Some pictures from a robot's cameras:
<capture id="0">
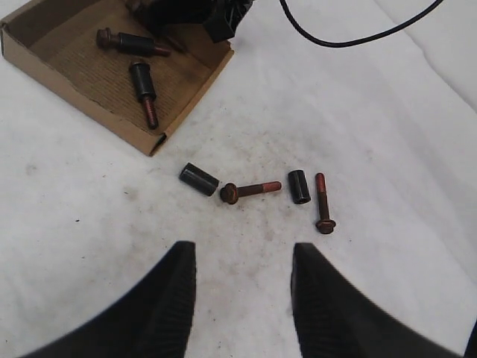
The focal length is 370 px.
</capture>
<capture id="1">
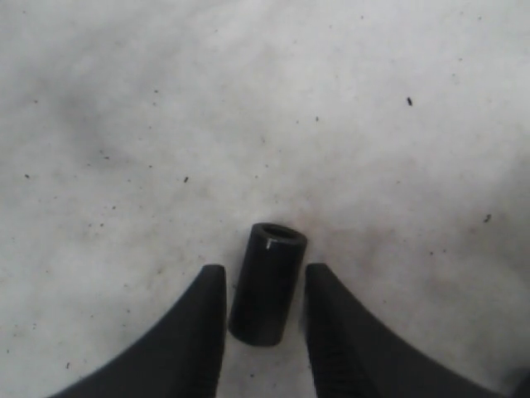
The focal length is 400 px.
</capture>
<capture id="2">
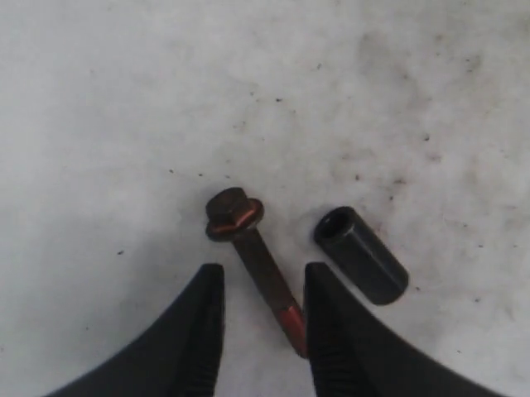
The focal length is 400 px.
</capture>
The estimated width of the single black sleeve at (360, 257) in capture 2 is 0.017 meters.
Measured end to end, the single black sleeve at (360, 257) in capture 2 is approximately 0.038 meters.
